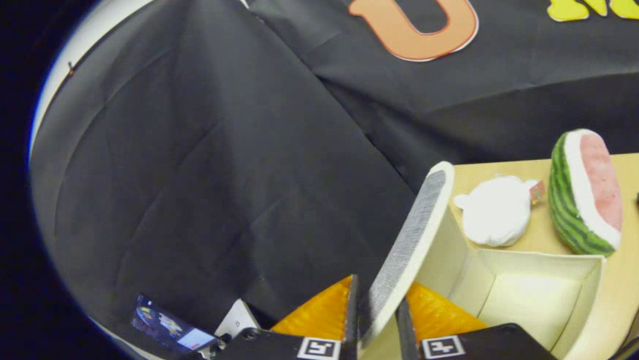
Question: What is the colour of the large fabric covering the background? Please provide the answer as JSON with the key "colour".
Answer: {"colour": "black"}

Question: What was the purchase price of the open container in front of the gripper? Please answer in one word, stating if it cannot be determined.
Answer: Indeterminable

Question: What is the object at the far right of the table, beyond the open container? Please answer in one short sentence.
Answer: It is a plush toy shaped like a slice of watermelon.

Question: From the camera, how far is the storage box seen at [535, 293]? [millimetres]
Answer: Close to 220 millimeters.

